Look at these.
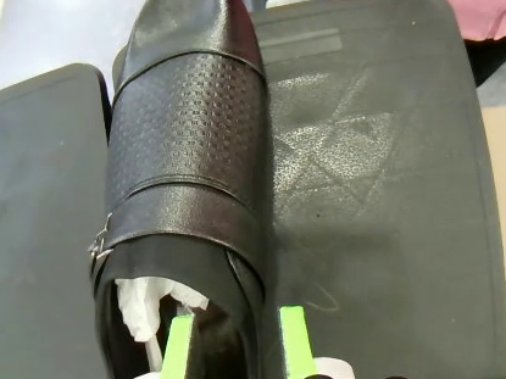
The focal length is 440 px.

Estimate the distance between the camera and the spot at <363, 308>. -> 24.0 cm
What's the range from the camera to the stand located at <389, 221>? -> 23.9 cm
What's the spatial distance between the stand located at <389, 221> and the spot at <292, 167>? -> 6.2 cm
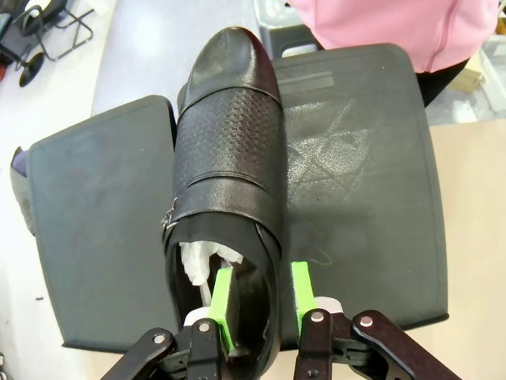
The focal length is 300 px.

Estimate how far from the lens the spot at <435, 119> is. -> 123.4 cm
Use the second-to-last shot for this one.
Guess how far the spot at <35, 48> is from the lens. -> 161.6 cm
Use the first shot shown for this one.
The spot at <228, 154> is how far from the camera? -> 18.2 cm
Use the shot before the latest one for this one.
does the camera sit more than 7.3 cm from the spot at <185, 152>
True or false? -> true
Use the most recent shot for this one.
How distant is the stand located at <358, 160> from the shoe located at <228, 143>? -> 11.4 cm
